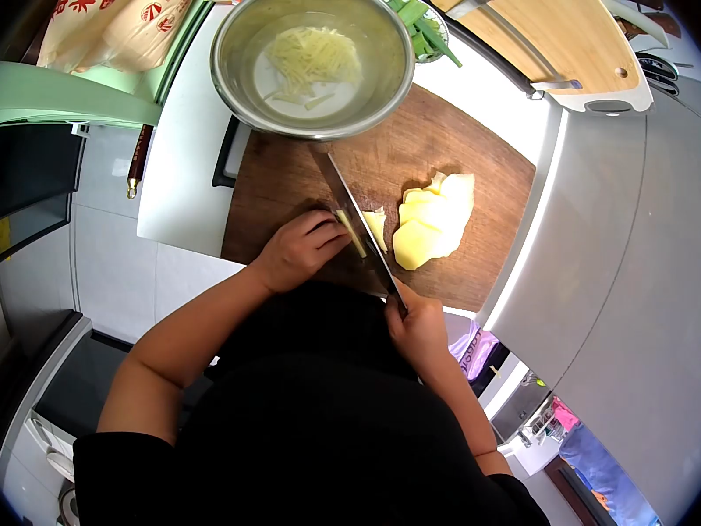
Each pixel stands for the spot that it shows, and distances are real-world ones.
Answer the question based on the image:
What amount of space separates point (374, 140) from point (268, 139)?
0.417 ft

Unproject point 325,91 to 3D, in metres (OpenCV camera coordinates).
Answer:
(-0.029, -0.200, 0.267)

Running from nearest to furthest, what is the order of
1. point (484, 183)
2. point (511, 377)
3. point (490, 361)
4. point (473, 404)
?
point (473, 404) < point (484, 183) < point (490, 361) < point (511, 377)

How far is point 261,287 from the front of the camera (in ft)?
0.963

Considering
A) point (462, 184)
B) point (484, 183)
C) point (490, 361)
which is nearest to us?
point (462, 184)

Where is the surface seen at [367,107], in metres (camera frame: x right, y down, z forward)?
(0.018, -0.171, 0.261)

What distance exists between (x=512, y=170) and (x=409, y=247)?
0.235 meters

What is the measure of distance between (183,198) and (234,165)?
0.259ft

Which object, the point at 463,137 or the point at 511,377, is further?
the point at 511,377

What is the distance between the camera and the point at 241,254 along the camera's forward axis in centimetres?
32.0

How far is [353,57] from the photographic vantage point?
0.252 metres

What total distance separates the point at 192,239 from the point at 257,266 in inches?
4.08

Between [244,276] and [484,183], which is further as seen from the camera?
[484,183]

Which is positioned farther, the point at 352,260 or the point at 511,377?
the point at 511,377

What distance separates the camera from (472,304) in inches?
17.73

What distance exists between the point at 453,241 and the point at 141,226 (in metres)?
0.439

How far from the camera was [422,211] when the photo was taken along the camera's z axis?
0.319 meters

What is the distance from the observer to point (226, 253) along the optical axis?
0.318 m

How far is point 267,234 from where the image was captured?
0.317 metres

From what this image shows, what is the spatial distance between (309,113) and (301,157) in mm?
54

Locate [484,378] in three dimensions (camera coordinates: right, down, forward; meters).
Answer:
(0.461, 0.391, 0.782)

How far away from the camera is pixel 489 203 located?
37.8 cm

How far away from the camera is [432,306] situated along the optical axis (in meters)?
0.276
